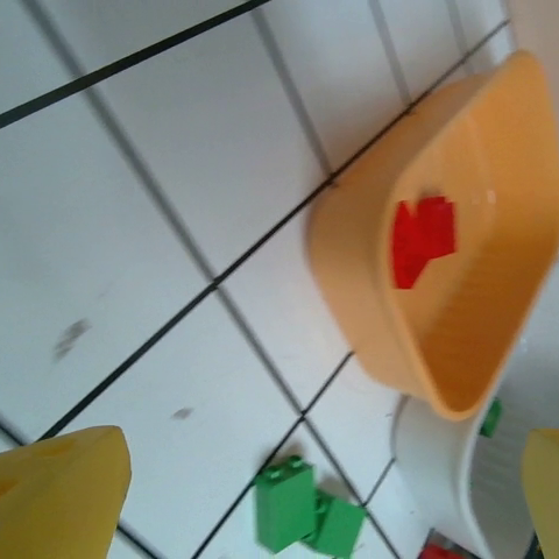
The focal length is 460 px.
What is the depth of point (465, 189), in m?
0.384
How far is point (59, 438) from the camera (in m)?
0.084
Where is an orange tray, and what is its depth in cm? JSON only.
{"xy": [476, 146], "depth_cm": 38.3}
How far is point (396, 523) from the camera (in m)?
0.347
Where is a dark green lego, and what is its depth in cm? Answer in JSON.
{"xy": [285, 488], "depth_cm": 24.3}
